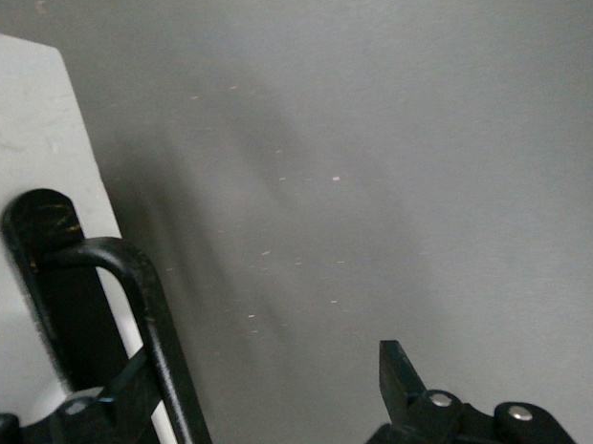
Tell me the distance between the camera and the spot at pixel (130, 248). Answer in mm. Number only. 137
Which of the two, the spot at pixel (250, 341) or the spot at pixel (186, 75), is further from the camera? spot at pixel (250, 341)
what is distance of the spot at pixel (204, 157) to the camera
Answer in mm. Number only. 276
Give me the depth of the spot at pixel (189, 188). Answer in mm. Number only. 285
